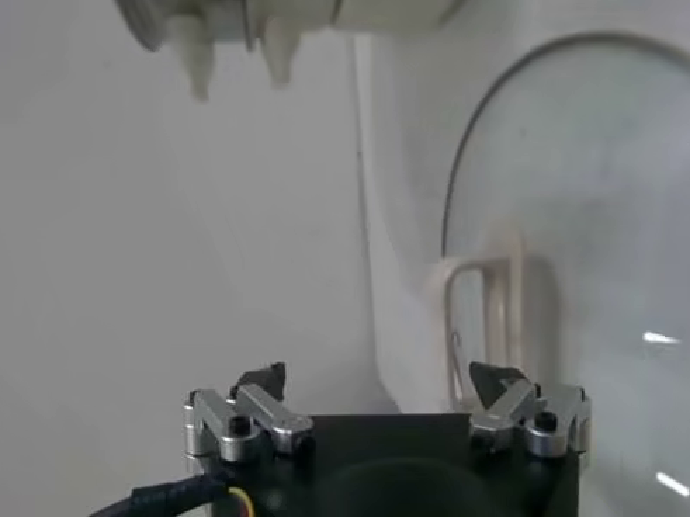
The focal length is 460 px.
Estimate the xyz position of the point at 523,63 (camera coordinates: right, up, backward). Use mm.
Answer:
(102, 111, -262)

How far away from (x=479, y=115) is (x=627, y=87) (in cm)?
12.7

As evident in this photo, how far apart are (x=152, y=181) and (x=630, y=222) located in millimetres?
569

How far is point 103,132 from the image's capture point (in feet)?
1.949

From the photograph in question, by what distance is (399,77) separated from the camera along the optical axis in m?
0.468

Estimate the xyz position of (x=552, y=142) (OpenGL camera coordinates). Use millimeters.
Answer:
(112, 63, -247)

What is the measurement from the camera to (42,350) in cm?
62.6

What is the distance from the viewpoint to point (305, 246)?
2.200ft

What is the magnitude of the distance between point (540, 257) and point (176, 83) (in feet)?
1.710

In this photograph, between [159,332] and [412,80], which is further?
[159,332]

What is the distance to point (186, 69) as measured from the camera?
11.51 inches

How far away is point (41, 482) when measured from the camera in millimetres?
655

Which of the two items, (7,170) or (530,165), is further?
(7,170)

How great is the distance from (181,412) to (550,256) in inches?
23.33

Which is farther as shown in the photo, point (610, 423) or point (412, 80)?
point (412, 80)

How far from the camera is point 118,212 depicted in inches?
24.19

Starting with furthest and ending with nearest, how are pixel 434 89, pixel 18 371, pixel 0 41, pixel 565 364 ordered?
1. pixel 18 371
2. pixel 0 41
3. pixel 434 89
4. pixel 565 364

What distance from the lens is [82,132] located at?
0.589 m

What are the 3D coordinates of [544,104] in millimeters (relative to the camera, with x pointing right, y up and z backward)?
(109, 84, -249)

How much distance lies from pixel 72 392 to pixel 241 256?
300 mm

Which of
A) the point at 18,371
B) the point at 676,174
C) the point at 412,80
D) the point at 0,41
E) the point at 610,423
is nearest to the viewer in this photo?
the point at 676,174

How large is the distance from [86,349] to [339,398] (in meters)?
0.369

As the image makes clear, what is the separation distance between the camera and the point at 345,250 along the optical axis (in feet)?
2.240
